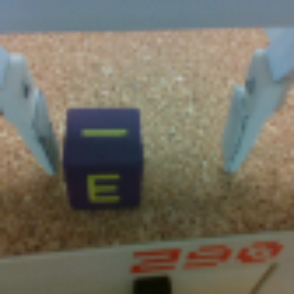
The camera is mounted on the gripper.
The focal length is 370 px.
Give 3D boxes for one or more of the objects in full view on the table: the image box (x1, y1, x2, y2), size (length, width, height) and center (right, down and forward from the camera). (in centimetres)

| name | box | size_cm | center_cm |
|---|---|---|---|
| dark purple cube | [63, 108, 144, 210] | [3.4, 3.4, 3.7] | [-2.0, 0.7, 17.7] |

